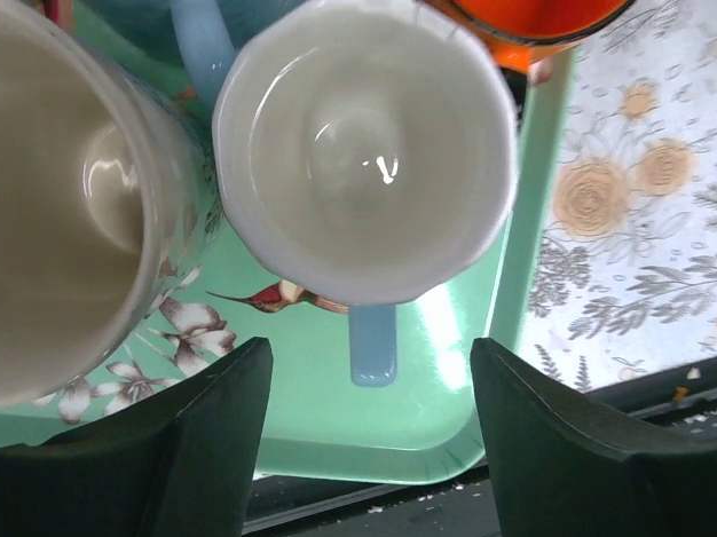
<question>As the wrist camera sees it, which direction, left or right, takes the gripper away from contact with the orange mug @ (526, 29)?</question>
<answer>left</answer>
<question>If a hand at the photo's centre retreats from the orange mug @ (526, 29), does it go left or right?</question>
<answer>left</answer>
